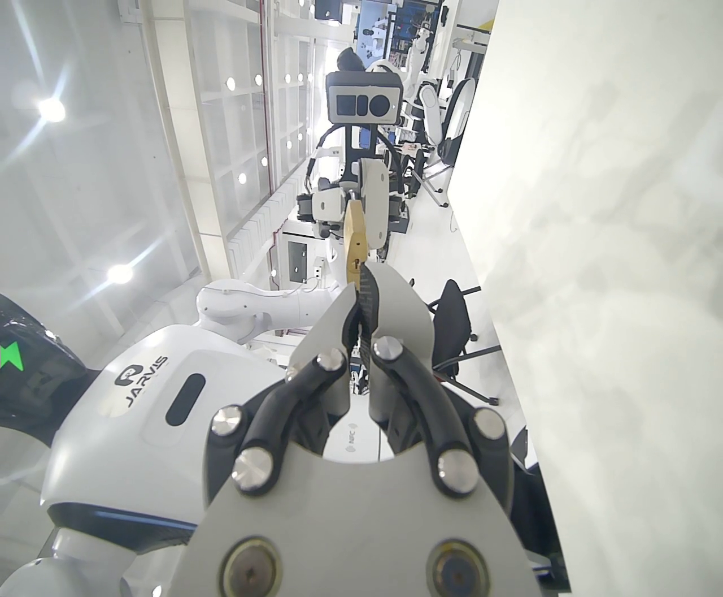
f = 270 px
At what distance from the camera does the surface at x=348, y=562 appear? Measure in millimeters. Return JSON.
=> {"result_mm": 44}
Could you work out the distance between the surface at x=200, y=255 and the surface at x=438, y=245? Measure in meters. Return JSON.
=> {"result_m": 3.484}
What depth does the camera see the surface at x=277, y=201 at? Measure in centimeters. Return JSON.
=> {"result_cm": 549.5}
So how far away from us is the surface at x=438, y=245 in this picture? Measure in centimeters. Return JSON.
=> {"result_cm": 297.8}
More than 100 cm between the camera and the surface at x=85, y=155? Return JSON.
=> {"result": true}
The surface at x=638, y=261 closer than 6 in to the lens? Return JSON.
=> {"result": false}
